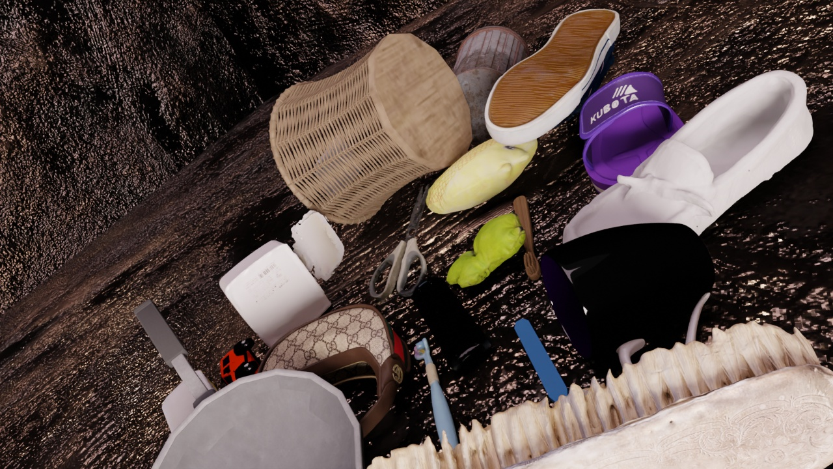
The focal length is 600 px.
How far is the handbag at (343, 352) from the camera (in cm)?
55.4
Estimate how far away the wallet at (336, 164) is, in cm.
112.7
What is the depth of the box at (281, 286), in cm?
75.7
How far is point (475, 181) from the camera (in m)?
0.736
